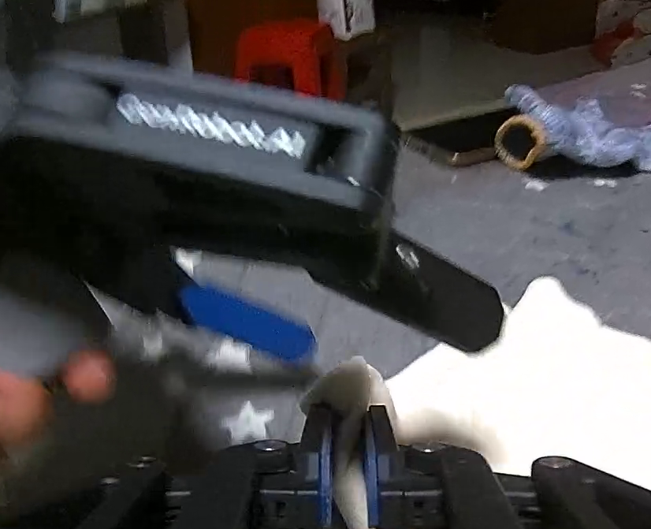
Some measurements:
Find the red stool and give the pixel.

(x=287, y=48)

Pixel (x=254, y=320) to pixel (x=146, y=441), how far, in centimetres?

7.3 cm

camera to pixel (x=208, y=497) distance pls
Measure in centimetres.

7.8 cm

